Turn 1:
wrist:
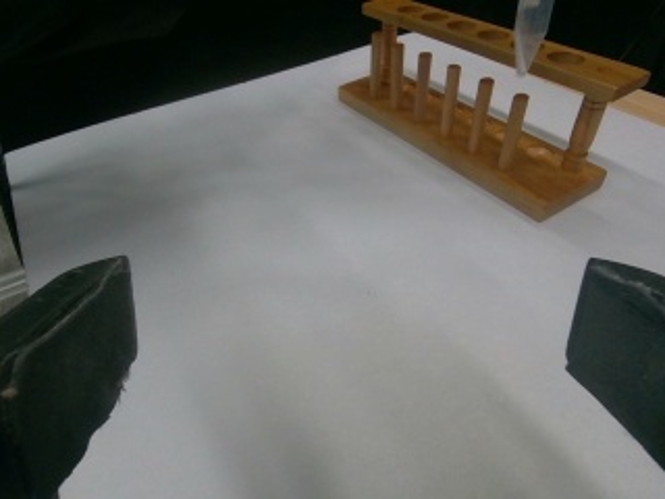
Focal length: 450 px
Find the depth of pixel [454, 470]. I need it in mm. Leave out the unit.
200

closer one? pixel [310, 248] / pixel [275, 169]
pixel [310, 248]

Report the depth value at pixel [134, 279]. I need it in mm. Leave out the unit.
289

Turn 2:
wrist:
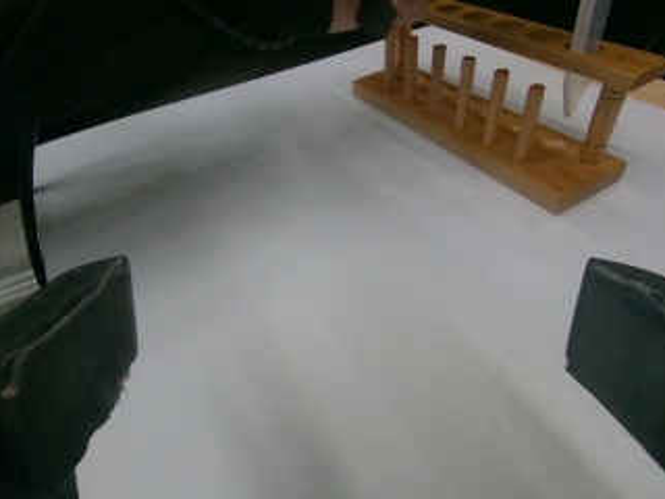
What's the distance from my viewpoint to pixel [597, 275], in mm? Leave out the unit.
84

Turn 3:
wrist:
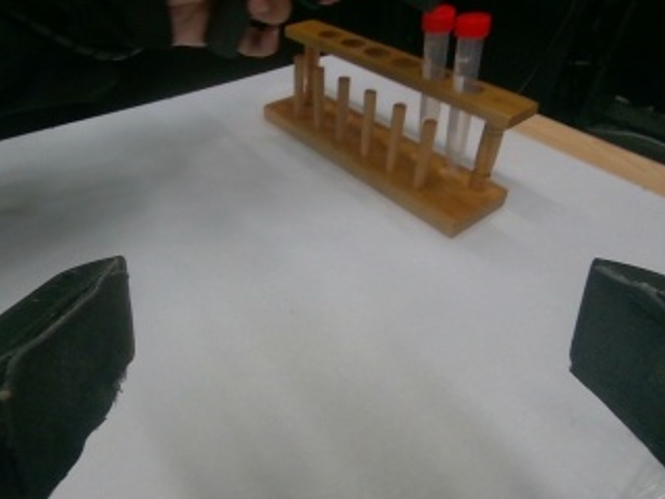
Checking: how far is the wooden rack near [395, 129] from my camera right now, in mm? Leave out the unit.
342

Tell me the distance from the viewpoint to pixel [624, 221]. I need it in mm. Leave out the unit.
361

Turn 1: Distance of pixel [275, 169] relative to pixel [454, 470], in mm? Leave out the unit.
262

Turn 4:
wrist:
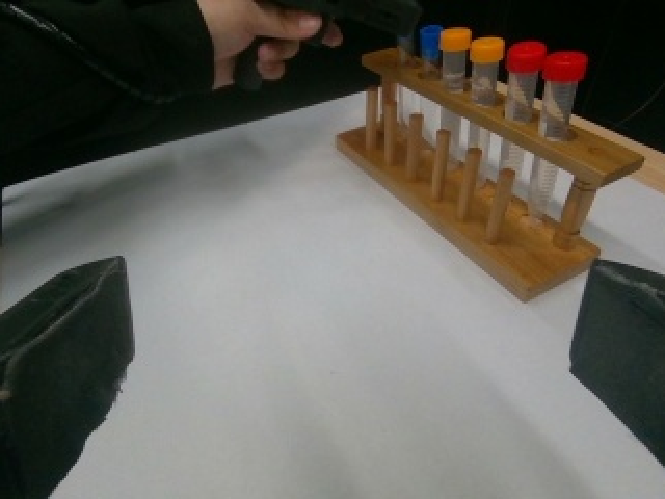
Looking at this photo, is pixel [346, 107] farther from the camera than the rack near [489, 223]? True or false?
true

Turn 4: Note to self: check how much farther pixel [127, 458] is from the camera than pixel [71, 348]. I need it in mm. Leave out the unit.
159

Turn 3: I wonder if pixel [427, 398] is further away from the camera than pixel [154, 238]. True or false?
false

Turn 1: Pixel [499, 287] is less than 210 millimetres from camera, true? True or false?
false

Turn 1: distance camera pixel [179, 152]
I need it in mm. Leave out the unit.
402

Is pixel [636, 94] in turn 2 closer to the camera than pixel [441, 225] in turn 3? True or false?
false

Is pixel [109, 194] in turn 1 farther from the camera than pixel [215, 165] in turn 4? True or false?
false

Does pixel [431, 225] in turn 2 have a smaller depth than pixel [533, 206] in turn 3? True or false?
true

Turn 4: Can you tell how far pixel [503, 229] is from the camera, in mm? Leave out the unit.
331

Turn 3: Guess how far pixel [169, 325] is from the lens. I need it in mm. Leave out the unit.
264

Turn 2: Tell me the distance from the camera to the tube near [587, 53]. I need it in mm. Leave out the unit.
293

